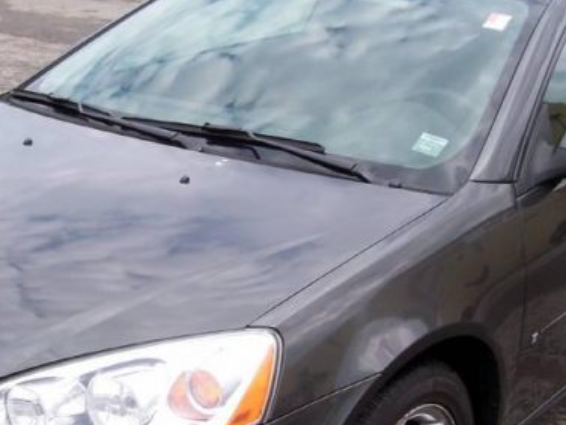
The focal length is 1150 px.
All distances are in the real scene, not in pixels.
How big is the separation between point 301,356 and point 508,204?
94cm

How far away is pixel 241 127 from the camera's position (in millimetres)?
3351

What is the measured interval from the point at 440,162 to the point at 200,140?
688 mm

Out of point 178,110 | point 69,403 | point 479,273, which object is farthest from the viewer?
point 178,110

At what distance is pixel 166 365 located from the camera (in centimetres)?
233

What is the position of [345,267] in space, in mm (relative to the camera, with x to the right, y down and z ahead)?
(142, 125, 2622)

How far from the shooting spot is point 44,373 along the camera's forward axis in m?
2.29

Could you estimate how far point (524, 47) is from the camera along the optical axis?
11.3 feet

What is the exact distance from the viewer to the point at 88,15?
47.9ft

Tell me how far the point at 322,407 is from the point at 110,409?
45 cm

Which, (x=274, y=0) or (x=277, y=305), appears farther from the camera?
(x=274, y=0)

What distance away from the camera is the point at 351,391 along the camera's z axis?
2473 millimetres

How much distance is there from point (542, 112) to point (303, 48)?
772 millimetres

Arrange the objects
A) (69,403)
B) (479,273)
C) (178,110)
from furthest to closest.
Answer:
(178,110)
(479,273)
(69,403)

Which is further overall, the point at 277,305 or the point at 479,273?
the point at 479,273

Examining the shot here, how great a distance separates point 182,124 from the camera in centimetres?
342

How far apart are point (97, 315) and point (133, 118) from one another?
121cm

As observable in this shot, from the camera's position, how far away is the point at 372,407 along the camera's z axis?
2.56 metres

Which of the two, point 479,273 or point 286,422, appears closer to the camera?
point 286,422

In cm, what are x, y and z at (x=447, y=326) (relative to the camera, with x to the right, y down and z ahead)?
(39, 27, 276)

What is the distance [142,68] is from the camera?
150 inches

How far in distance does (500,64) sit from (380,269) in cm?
103

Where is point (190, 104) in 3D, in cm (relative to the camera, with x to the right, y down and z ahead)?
(-28, -33, 352)
